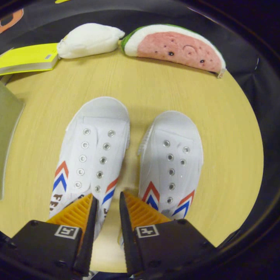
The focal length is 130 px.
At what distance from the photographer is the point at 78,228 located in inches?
2.21

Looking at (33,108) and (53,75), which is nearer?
(33,108)

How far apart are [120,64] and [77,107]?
0.19m

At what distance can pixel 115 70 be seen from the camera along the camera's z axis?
254 mm

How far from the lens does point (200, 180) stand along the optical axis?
0.18 m

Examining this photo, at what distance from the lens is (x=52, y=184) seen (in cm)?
14.3

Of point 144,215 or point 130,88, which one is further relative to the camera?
point 130,88

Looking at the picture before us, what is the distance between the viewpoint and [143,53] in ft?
0.80

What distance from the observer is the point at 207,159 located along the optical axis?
0.662 ft

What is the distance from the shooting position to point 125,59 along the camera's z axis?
281 millimetres

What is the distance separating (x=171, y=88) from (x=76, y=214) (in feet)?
0.97

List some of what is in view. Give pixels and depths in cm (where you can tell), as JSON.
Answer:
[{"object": "yellow book", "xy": [25, 59]}, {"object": "white soft pouch", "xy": [90, 39]}, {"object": "plush watermelon slice", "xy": [176, 47]}, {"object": "round wooden table", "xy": [144, 87], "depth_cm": 24.1}]

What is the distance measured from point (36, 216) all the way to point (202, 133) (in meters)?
0.34

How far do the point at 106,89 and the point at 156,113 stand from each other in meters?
0.11

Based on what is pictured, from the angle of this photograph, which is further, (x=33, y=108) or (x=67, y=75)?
(x=67, y=75)

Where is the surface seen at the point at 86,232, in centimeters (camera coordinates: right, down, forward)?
(-3.3, 7.7, 6.0)

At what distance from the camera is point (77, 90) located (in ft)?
0.71

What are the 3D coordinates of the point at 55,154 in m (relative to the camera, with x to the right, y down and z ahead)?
(-0.130, 0.026, 0.162)
